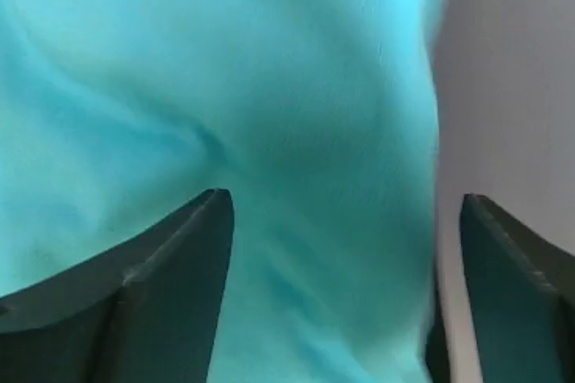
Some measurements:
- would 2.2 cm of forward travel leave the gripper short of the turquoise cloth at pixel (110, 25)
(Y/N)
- Y
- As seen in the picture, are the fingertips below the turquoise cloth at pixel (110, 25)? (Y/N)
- Y
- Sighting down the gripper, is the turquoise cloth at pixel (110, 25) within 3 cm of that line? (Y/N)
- N
